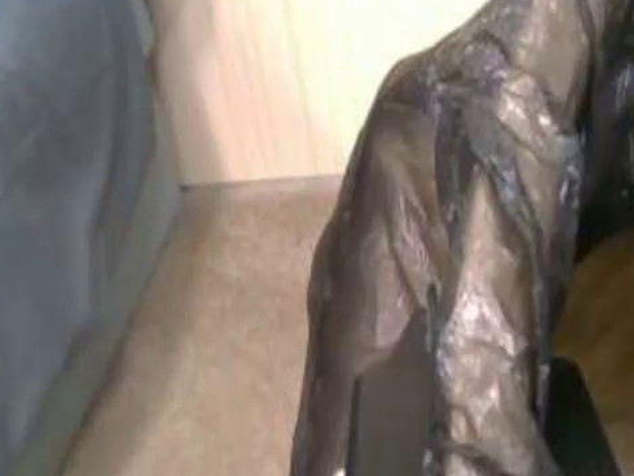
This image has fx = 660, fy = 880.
(1) which one closer to camera, the surface at (x=421, y=180) or the surface at (x=134, y=30)? Answer in a sentence.
Solution: The surface at (x=421, y=180) sits closer.
(2) which one closer to camera, the surface at (x=508, y=152) or the surface at (x=98, y=68)? Answer in a sentence.
Solution: The surface at (x=508, y=152) sits closer.
(3) which one closer to camera, the surface at (x=88, y=436) or the surface at (x=254, y=98)? Answer in a sentence.
Solution: The surface at (x=88, y=436) sits closer.
